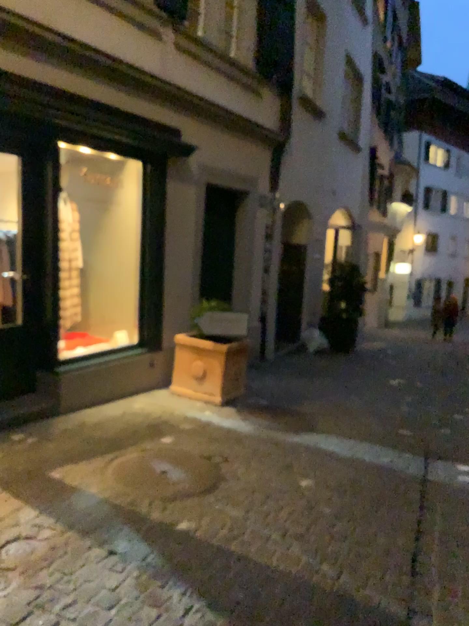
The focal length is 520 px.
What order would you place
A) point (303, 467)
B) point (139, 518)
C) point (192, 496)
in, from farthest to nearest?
1. point (303, 467)
2. point (192, 496)
3. point (139, 518)

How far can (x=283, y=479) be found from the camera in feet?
10.7

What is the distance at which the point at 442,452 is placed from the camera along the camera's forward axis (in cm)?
402

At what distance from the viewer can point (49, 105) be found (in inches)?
145

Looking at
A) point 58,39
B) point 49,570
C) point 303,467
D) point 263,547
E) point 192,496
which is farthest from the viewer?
point 58,39

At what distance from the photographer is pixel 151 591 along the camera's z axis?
2.06 meters

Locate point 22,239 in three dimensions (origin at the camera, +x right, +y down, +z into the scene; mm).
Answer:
(-1604, -504, 3977)

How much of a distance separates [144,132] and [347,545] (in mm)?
3515

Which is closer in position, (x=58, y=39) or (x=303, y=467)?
(x=303, y=467)

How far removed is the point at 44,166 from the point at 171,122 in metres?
1.39

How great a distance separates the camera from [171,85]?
4.75 m

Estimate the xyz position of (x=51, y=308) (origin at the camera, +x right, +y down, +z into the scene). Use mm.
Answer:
(-1449, 16, 4168)

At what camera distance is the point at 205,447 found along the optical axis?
12.2 ft

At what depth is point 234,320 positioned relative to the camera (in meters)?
4.97

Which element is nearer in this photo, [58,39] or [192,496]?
[192,496]

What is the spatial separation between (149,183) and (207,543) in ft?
10.4

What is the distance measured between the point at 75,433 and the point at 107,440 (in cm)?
26

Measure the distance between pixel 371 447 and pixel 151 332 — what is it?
87.8 inches

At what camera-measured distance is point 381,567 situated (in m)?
2.39

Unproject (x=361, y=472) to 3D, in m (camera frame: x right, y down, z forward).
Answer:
(0.85, 1.10, 3.49)

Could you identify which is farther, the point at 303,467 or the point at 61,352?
the point at 61,352

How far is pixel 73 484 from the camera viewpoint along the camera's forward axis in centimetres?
292

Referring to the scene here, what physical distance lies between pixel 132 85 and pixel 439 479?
3846mm
